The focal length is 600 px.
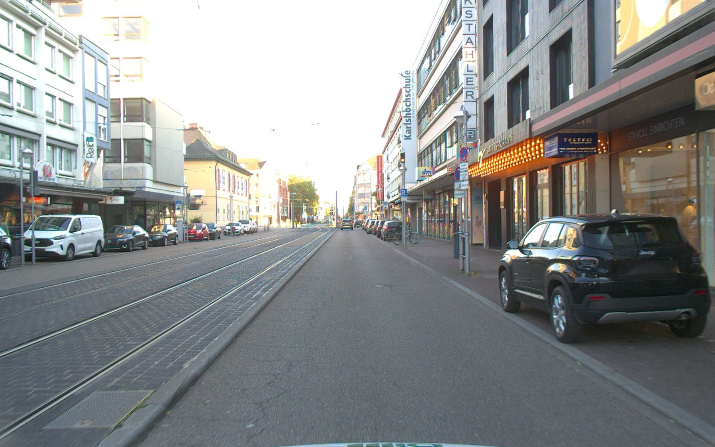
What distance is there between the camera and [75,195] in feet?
108

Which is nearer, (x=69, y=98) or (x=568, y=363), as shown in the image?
(x=568, y=363)

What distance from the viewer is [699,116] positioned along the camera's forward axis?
37.2 feet

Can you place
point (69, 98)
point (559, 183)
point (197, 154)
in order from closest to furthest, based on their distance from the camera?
point (559, 183), point (69, 98), point (197, 154)

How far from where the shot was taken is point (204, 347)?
22.3 ft

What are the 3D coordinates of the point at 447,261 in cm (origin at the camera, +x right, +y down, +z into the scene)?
(298, 142, 2140)

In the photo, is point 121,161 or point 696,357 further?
point 121,161

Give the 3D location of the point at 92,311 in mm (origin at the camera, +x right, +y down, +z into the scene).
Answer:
(-4373, 1419, 9725)

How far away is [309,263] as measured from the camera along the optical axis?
68.3 ft

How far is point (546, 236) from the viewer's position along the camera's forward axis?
8.55 m

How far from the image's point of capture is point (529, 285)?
9034 millimetres

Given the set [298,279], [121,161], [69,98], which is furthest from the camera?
[121,161]

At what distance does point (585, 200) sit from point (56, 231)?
833 inches

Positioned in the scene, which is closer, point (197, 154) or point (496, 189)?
point (496, 189)

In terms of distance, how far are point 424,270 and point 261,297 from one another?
8126mm

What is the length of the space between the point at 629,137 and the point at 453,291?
5.68 metres

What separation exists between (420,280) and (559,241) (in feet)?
23.5

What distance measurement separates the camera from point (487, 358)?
22.2ft

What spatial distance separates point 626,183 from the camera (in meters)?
15.3

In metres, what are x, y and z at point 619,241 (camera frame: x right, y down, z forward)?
(3.04, 0.25, 7.14)

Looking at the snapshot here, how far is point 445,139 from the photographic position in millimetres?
40504

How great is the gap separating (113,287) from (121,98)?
40711mm

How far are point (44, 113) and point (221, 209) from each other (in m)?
45.7
